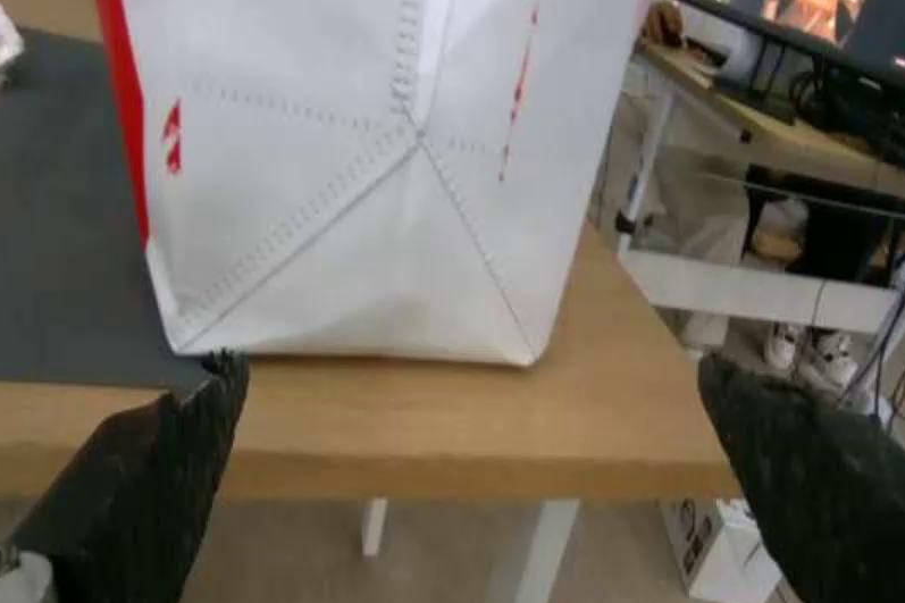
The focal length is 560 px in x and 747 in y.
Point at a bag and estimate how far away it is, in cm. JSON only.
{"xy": [363, 140], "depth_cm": 25.2}
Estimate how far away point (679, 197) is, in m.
1.54
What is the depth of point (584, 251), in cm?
47.9
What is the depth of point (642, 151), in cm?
138.1
